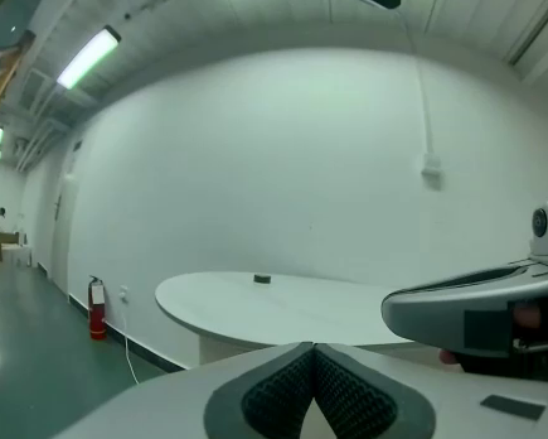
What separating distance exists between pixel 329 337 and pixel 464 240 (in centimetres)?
89.8

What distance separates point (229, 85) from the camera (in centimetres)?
120.1

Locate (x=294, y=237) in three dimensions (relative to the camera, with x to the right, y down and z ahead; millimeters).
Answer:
(90, 82, 863)

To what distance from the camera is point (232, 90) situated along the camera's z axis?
118.1 cm

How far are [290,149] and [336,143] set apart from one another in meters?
0.232

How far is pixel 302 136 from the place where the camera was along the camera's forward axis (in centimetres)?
95.1

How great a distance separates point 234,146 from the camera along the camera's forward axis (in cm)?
106.6

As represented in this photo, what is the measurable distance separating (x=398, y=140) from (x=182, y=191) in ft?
3.960

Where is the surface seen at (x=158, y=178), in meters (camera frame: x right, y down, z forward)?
(-0.771, -0.285, 1.227)

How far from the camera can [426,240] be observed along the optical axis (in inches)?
26.48

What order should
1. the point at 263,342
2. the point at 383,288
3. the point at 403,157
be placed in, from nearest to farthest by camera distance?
the point at 263,342 → the point at 383,288 → the point at 403,157

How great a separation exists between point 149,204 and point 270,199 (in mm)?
855

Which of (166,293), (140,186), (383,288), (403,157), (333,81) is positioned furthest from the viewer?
(140,186)

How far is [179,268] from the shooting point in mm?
1033

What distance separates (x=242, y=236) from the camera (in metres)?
0.945

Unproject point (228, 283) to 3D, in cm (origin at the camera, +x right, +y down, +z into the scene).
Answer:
(-12.4, 16.4, 48.8)

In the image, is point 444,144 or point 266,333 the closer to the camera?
point 266,333

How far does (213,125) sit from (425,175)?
3.958 ft

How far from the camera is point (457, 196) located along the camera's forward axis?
65.6 centimetres

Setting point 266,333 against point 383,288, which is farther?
point 383,288

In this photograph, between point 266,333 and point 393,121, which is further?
point 393,121

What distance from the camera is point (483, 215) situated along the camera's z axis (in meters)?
0.594

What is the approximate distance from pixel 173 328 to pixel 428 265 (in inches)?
54.72
